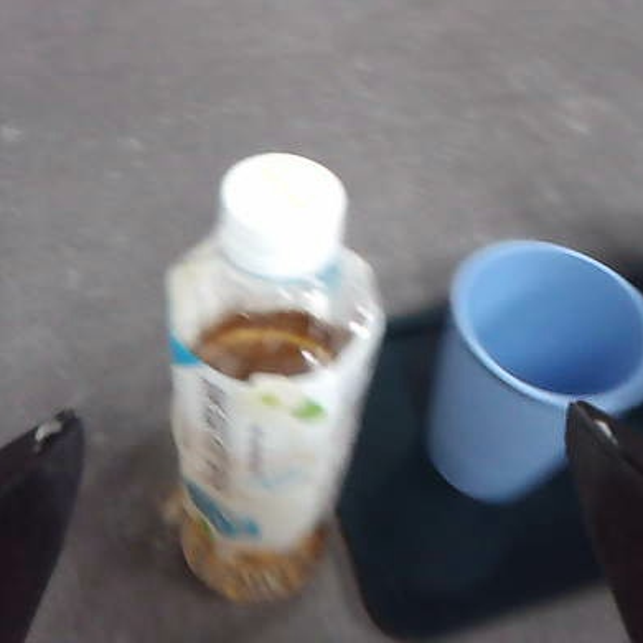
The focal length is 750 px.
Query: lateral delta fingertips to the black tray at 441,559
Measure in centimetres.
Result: right 5 centimetres
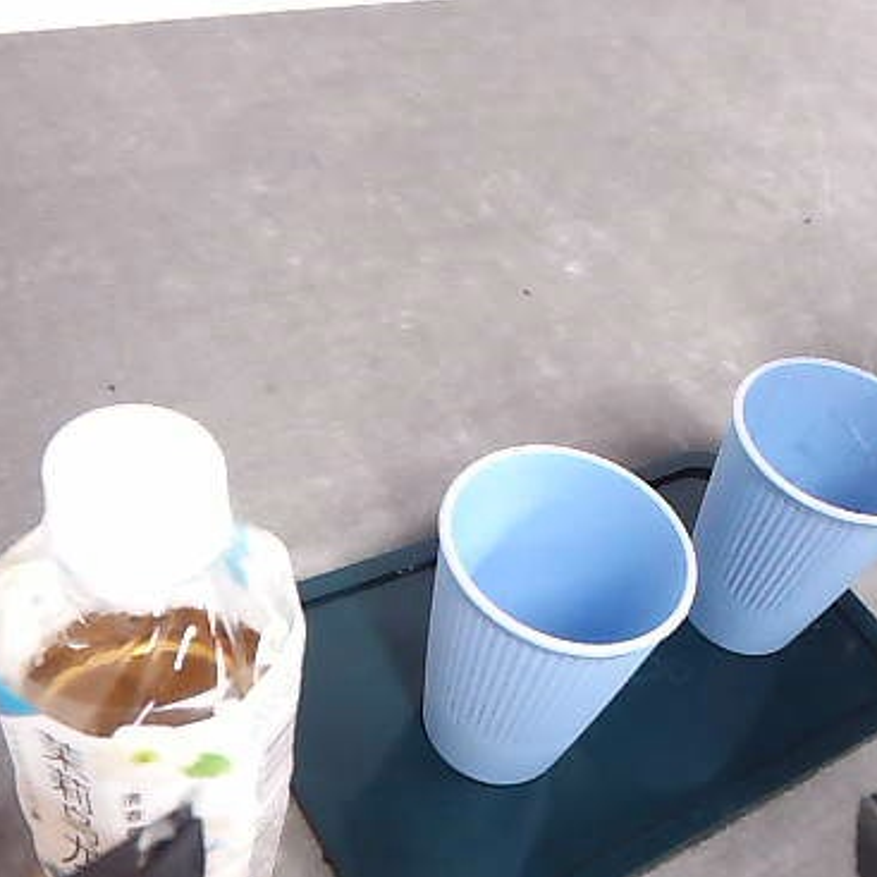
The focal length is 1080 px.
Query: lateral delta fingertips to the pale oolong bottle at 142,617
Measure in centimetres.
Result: left 8 centimetres
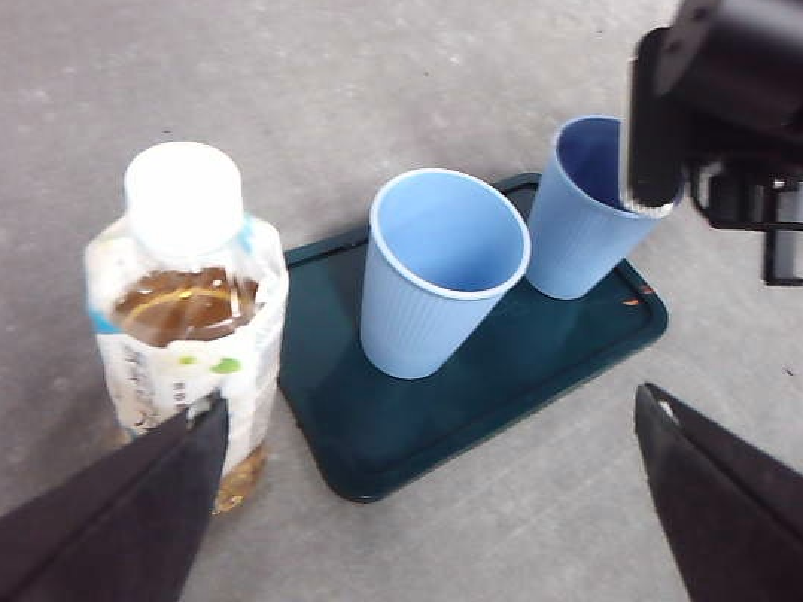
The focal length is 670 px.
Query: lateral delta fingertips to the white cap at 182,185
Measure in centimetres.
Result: left 7 centimetres
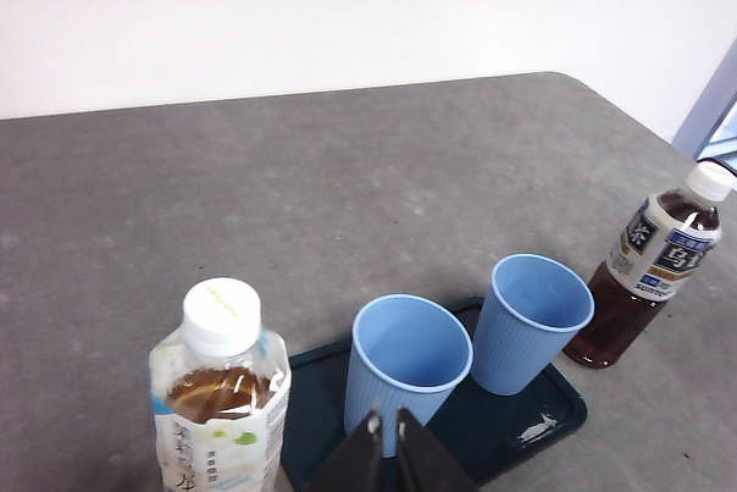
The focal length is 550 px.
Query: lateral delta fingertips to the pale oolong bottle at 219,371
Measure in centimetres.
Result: left 7 centimetres
